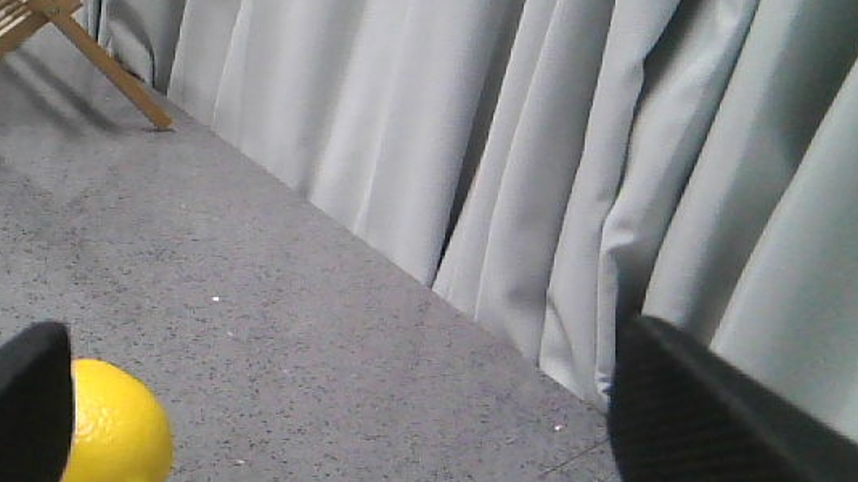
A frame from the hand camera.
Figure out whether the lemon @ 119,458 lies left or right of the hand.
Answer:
left
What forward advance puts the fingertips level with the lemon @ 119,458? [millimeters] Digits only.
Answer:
174
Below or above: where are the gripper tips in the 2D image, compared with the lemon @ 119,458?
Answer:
above
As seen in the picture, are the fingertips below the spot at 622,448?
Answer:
no
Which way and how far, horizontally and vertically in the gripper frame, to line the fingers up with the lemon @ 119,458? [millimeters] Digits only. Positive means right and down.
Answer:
-99, 167
